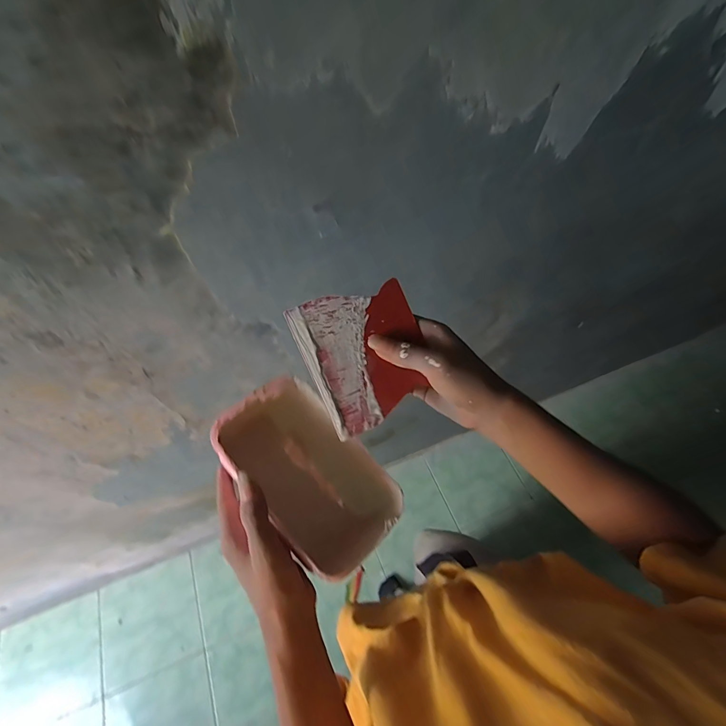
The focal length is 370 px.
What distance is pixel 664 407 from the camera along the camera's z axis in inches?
63.62

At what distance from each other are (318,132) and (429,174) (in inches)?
5.37

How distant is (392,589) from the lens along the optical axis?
3.966 ft

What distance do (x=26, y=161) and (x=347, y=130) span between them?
0.24m

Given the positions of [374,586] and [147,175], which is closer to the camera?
[147,175]

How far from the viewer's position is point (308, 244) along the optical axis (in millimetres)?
422

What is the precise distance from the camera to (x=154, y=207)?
0.32m

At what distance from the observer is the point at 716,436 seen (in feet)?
5.25

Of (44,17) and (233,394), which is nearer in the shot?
(44,17)

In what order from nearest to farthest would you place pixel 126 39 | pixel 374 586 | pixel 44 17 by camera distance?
1. pixel 44 17
2. pixel 126 39
3. pixel 374 586

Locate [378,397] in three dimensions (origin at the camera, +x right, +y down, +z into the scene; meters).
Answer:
(0.015, 0.032, 0.341)

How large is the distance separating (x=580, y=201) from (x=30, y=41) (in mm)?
682

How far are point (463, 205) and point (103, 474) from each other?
0.75m

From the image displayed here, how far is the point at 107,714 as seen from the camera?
1086 mm

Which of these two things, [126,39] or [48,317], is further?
[48,317]

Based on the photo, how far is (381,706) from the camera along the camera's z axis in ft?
0.94

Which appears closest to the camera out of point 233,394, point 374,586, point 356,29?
point 356,29

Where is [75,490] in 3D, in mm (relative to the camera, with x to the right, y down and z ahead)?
(-530, 236, 685)

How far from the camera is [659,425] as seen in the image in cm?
162.0

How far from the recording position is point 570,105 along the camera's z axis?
1.313ft

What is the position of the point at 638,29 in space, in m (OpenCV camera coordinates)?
(0.268, -0.325, 0.361)

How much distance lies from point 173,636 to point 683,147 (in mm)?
1727

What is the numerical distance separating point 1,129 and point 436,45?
32.4 cm
